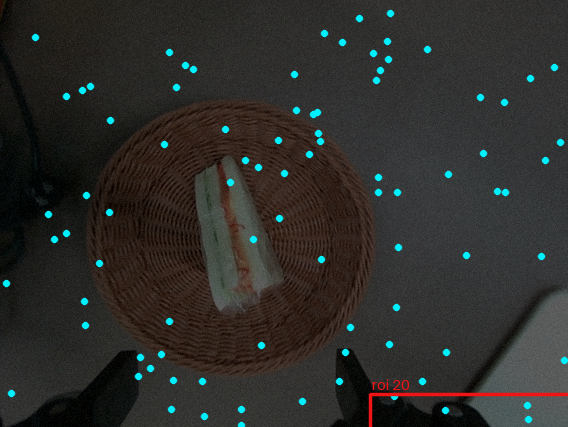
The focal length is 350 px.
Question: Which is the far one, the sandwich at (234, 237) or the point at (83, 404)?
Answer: The sandwich at (234, 237).

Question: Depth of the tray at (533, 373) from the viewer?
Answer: 18.3 inches.

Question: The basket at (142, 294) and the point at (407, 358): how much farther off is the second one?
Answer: 2.8 inches.

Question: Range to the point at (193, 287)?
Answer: 15.7 inches.

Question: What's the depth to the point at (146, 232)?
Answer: 15.1 inches.

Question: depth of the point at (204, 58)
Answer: 14.3 inches.

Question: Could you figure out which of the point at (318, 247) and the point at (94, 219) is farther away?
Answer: The point at (318, 247).

